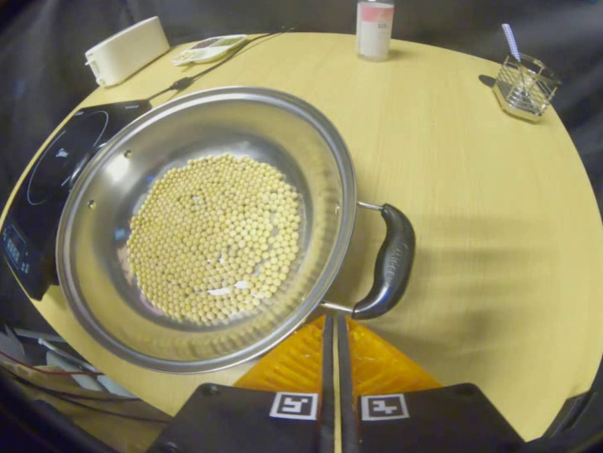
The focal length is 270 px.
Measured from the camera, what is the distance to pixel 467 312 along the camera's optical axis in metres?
0.180

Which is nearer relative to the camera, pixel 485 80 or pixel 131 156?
pixel 131 156

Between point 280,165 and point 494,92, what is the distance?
39.9cm

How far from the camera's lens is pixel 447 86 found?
0.332 meters

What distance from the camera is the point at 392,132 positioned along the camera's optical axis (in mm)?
287

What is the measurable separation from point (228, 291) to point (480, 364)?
22.3cm

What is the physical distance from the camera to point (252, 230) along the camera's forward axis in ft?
0.782

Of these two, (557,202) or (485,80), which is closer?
(557,202)

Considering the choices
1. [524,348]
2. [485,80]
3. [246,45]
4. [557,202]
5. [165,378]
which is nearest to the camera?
[524,348]

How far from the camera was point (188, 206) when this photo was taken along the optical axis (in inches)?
10.20

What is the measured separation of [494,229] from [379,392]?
22.0 centimetres

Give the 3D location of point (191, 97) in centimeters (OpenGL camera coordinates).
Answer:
(-12.6, 15.5, -24.2)

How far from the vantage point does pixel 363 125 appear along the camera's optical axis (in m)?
0.298

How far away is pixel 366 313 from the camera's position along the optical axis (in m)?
0.147

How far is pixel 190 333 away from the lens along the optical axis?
0.192m

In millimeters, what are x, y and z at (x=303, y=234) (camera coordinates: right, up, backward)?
(2, -8, -226)

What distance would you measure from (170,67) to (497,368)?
33.11 inches

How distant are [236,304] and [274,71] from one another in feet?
1.383

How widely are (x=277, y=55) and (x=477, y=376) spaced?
0.630 metres

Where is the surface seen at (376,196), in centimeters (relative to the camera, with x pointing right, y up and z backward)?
(7.2, 3.2, -24.6)

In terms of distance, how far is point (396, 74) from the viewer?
358mm

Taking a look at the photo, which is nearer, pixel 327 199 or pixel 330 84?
pixel 327 199

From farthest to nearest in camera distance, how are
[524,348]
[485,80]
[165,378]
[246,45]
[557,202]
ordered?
[246,45]
[485,80]
[557,202]
[165,378]
[524,348]
